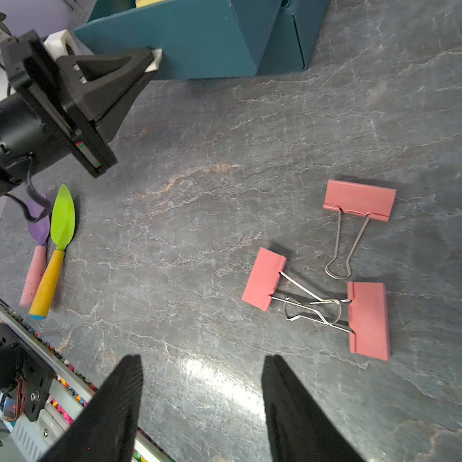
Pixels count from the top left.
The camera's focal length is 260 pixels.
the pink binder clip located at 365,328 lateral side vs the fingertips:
Right.
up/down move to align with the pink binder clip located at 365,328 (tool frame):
Down by 0.065 m.
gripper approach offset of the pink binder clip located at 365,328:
0.082 m.
